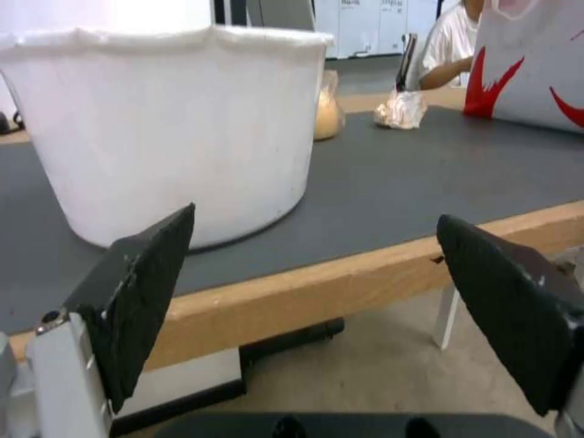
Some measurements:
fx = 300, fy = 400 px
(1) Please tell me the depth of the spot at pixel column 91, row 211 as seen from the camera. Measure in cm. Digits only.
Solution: 17.0
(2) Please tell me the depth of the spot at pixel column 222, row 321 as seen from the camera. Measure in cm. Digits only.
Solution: 14.8
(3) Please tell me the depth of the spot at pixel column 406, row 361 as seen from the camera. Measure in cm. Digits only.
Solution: 117.5
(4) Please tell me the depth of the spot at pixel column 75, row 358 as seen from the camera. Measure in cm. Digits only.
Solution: 6.1
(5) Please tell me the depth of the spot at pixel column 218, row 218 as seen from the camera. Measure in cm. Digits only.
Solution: 16.8
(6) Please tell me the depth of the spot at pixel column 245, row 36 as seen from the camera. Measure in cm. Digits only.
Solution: 13.5
